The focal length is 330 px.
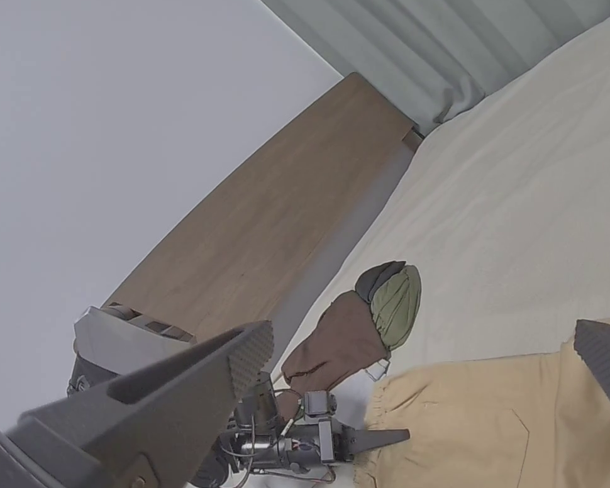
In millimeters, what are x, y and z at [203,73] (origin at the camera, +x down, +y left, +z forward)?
(-652, 449, 1245)

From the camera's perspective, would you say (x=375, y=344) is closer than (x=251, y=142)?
Yes

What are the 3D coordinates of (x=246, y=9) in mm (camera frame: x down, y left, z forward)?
(-1068, 356, 1349)

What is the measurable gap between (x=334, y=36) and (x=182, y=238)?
1.02 metres

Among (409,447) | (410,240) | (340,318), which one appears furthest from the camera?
(410,240)

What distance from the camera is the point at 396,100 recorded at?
1307 mm

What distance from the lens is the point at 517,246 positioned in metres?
0.41

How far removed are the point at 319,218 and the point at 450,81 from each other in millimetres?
774

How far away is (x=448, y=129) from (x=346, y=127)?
1.405 ft

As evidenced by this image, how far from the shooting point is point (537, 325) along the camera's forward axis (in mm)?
304

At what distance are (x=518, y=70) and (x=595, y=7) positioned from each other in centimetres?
37.3

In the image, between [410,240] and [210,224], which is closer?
[410,240]

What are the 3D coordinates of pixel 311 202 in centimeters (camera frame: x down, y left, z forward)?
(-14.5, -2.1, 119.8)

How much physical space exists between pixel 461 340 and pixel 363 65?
1261 millimetres

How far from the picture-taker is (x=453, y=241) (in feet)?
1.94

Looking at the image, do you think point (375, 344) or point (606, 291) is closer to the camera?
point (606, 291)

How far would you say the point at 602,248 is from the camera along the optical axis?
0.874 ft

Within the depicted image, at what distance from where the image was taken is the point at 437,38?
3.263 feet

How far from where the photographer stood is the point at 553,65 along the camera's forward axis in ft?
2.21

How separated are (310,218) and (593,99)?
947mm

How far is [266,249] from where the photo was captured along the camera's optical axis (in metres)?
1.12

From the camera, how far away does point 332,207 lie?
1.22 metres

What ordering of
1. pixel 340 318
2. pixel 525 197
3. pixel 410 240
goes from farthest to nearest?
1. pixel 410 240
2. pixel 340 318
3. pixel 525 197
